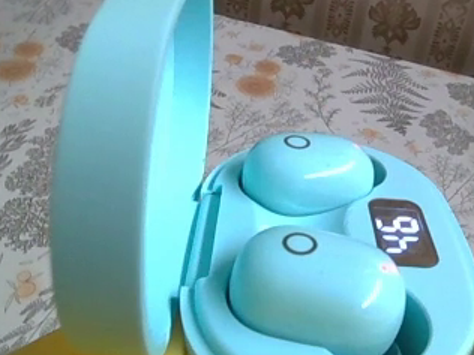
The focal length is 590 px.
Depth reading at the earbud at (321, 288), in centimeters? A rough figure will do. It's roughly 6 cm from the lens.
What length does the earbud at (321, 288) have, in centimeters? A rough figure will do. Probably 2 cm.
